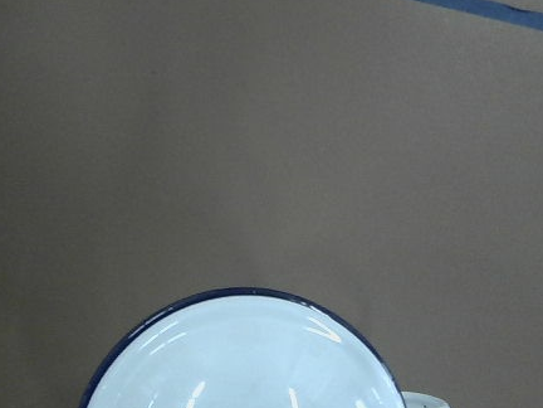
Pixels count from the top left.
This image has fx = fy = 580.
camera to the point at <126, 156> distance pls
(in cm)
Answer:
29 centimetres
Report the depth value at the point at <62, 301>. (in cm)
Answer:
28 centimetres
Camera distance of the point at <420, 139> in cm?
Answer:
31 centimetres
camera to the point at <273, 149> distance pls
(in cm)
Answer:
30 centimetres
